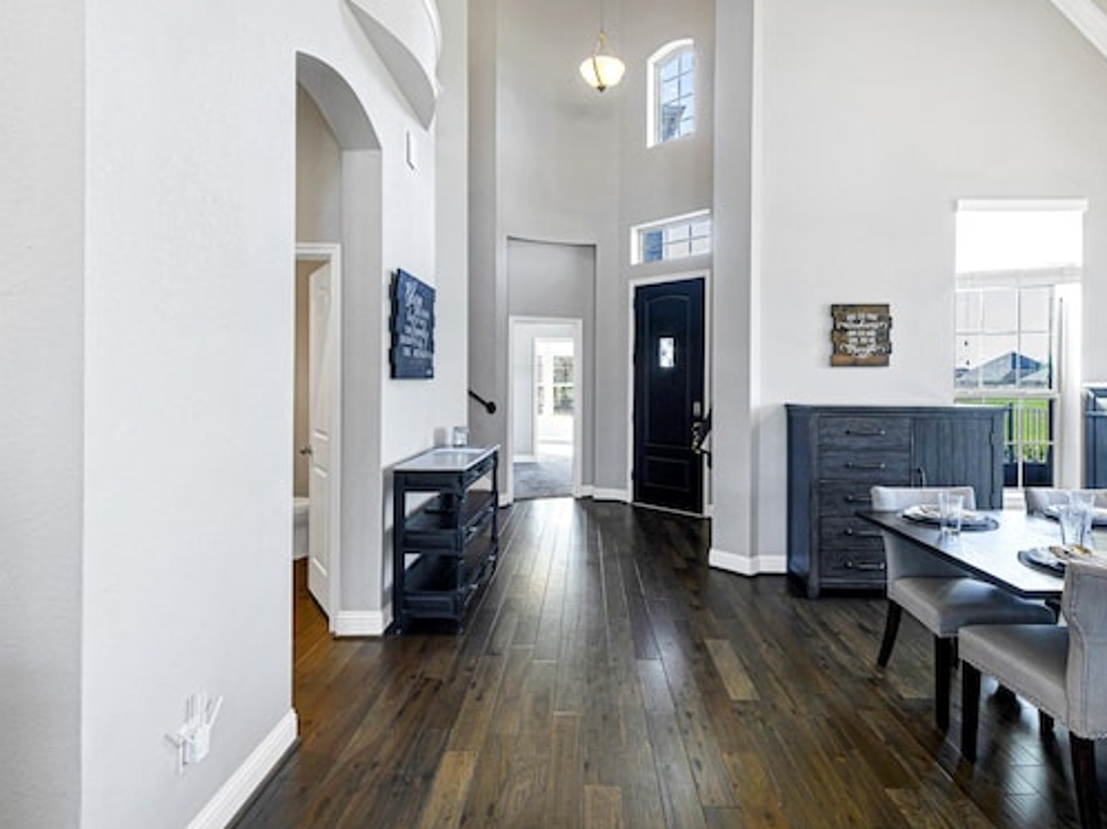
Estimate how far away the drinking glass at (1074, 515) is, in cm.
228.4
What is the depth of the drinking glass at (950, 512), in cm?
260.2
